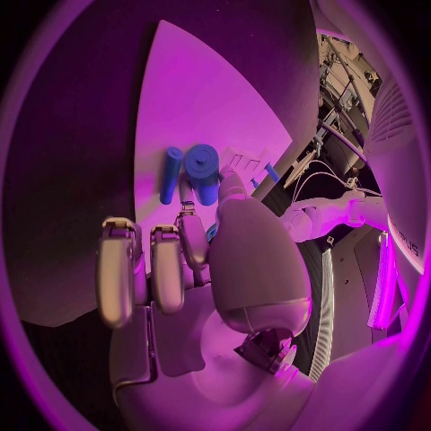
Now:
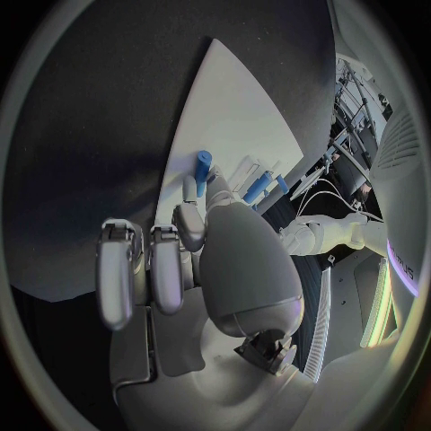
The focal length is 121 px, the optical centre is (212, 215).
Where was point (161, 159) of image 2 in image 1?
[128, 167]
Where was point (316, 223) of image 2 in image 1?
[312, 206]
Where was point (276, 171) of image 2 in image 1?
[263, 159]
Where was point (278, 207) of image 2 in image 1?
[273, 197]
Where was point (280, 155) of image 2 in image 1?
[266, 142]
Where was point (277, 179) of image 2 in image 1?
[265, 168]
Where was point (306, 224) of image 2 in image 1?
[302, 210]
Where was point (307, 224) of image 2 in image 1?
[303, 210]
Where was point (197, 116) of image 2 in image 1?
[158, 111]
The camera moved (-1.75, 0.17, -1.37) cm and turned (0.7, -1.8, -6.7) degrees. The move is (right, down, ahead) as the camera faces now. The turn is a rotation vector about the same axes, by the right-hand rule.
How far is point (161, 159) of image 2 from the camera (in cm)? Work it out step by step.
Match in image 1: (128, 167)
Lens distortion: too large to triangulate
Depth ≈ 10.2 cm
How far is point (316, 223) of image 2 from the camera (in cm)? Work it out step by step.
Match in image 1: (312, 206)
Lens distortion: too large to triangulate
Depth ≈ 32.5 cm
